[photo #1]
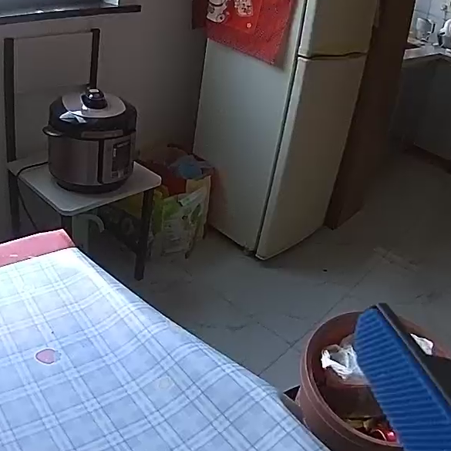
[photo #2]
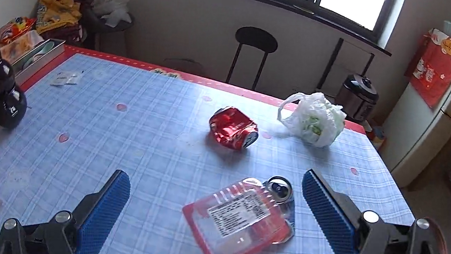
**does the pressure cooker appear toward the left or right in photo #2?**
right

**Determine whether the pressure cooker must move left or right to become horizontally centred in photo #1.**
right

